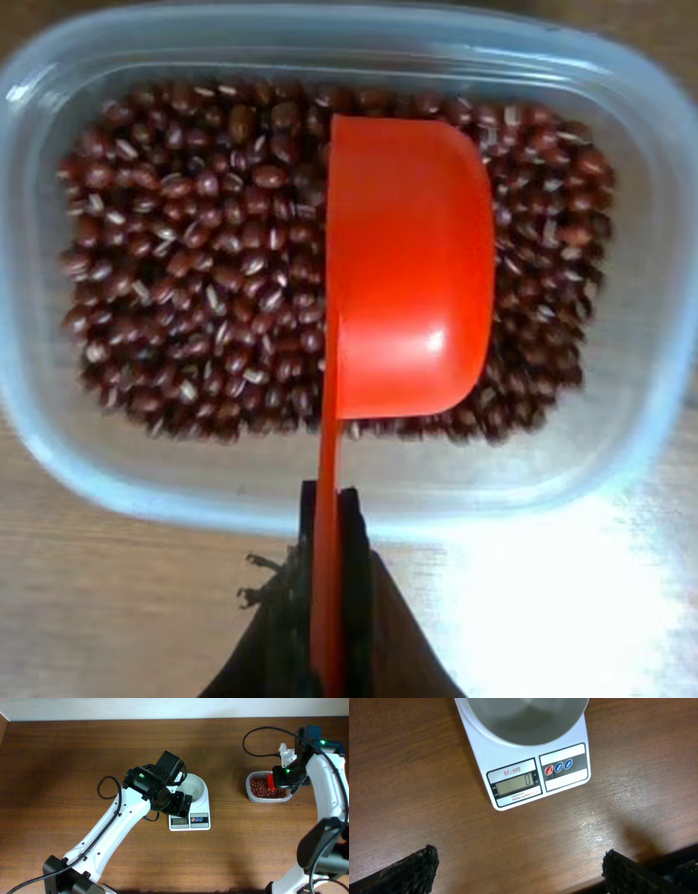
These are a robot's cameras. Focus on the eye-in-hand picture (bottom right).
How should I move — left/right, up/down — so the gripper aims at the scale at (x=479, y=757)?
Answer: 55 mm to the left, then 17 mm up
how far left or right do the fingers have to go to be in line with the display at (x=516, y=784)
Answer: 10 mm to the left
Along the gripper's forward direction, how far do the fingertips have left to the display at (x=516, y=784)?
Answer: 157 mm
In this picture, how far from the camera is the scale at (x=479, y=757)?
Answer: 224 mm
